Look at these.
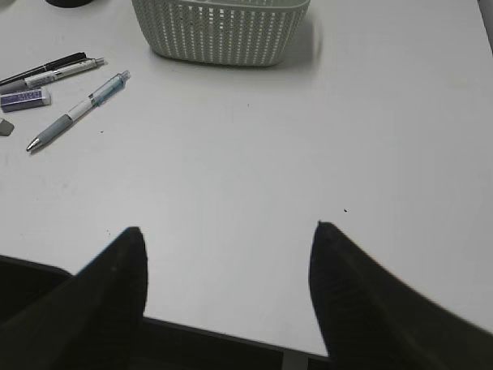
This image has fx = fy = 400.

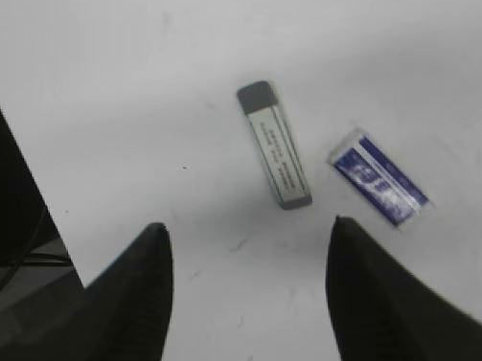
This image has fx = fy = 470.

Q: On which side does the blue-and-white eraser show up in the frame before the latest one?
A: left
